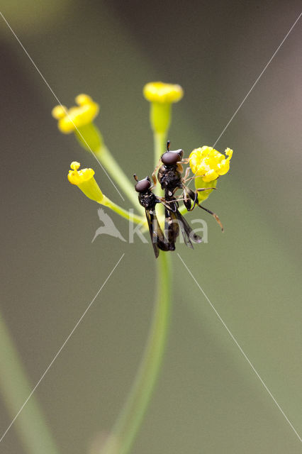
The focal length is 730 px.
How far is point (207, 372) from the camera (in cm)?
6.2
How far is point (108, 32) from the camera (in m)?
0.066
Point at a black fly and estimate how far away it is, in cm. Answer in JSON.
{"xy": [171, 203], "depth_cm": 5.3}
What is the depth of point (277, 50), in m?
0.065
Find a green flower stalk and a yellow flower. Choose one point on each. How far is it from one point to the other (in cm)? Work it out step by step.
Green flower stalk: at (93, 140), depth ≈ 5.5 cm
Yellow flower: at (161, 103), depth ≈ 5.5 cm
Difference in the image plane ≈ 0.6 cm
Depth difference = 5.5 - 5.5 = 0.0 cm
Distance = sqrt(difference in the image plane^2 + depth difference^2) = sqrt(0.6^2 + 0.0^2) = 0.6 cm
